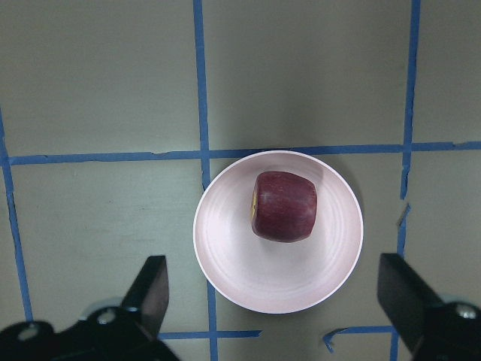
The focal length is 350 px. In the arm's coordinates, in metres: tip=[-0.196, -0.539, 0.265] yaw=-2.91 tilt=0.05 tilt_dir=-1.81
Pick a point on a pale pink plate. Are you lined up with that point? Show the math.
Pale pink plate: pixel (266, 276)
Where the gripper would land: (257, 185)
Offset right in the picture ≈ 0.011 m
Offset up in the picture ≈ -0.127 m
Picture right, in the arm's axes = (cos(yaw), sin(yaw)) = (cos(-2.91), sin(-2.91)) = (-0.973, -0.230)
Picture up, in the arm's axes = (-sin(yaw), cos(yaw)) = (0.230, -0.973)
Move = offset right × picture right + offset up × picture up = 0.011 × (-0.973, -0.230) + (-0.127) × (0.230, -0.973) = (-0.040, 0.121) m
New position = tip + move = (-0.196, -0.539) + (-0.040, 0.121) = (-0.236, -0.418) m
Distance to move = √((-0.040)² + 0.121²) = 0.127 m
Lined up (within 0.02 m)? 0.127 ≥ 0.02, so no
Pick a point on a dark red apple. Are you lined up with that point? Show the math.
Dark red apple: pixel (284, 197)
Where the gripper would land: (257, 185)
Offset right in the picture ≈ 0.025 m
Offset up in the picture ≈ -0.010 m
Picture right, in the arm's axes = (cos(yaw), sin(yaw)) = (cos(-2.91), sin(-2.91)) = (-0.973, -0.230)
Picture up, in the arm's axes = (-sin(yaw), cos(yaw)) = (0.230, -0.973)
Move = offset right × picture right + offset up × picture up = 0.025 × (-0.973, -0.230) + (-0.010) × (0.230, -0.973) = (-0.027, 0.004) m
New position = tip + move = (-0.196, -0.539) + (-0.027, 0.004) = (-0.223, -0.535) m
Distance to move = √((-0.027)² + 0.004²) = 0.027 m
Lined up (within 0.02 m)? 0.027 ≥ 0.02, so no
